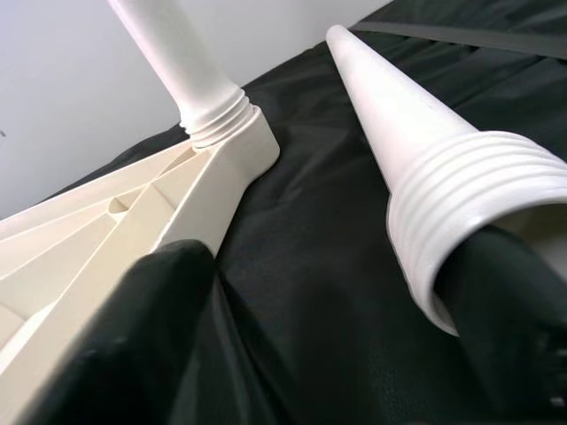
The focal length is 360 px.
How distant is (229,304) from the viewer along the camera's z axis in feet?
0.482

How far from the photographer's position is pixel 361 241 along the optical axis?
0.506 feet

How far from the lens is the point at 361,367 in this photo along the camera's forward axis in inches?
4.30

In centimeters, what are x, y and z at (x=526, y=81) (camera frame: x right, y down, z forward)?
(13.6, -7.2, 20.0)

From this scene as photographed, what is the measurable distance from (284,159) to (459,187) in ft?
0.543

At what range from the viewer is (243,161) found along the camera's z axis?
235 mm

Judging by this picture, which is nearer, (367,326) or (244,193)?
(367,326)

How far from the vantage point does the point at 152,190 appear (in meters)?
0.225

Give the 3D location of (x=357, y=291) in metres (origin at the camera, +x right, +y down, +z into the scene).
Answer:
(0.027, 0.031, 0.133)

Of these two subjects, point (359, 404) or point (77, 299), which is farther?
point (77, 299)

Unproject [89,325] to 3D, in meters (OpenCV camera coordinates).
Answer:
(-0.036, 0.022, 0.066)

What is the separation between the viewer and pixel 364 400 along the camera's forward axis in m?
0.101

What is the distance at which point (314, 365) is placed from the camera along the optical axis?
4.59 inches

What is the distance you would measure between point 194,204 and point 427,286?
12.8 cm

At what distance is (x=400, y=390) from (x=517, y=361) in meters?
0.042

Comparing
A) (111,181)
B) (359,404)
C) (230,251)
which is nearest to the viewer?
(359,404)

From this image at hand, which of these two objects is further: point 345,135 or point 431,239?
point 345,135

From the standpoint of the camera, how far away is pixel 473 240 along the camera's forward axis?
7.3 cm

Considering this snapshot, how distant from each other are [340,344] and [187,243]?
62 mm

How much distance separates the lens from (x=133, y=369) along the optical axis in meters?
0.063

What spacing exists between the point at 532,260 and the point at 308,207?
129mm

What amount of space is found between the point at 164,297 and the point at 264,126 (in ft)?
0.602

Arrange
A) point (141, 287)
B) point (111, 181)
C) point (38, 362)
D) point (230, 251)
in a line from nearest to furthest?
1. point (141, 287)
2. point (38, 362)
3. point (230, 251)
4. point (111, 181)
